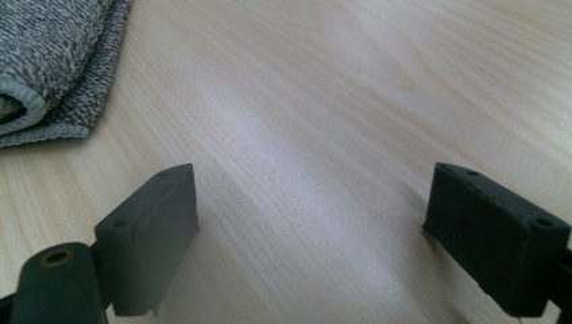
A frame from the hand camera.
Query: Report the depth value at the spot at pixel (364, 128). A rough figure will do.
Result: 12 cm
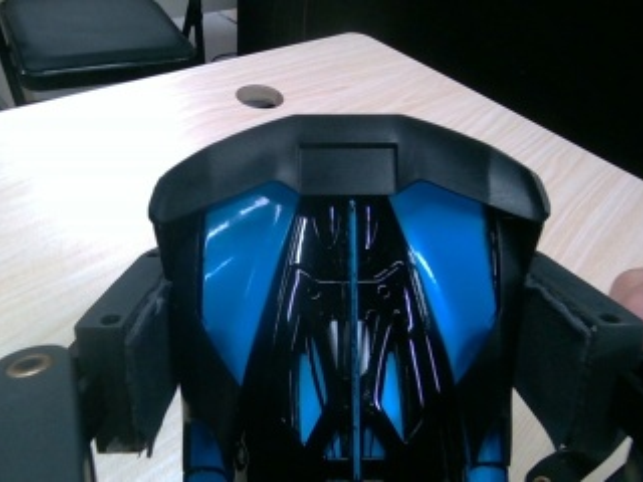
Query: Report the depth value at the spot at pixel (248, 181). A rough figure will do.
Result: 7 cm
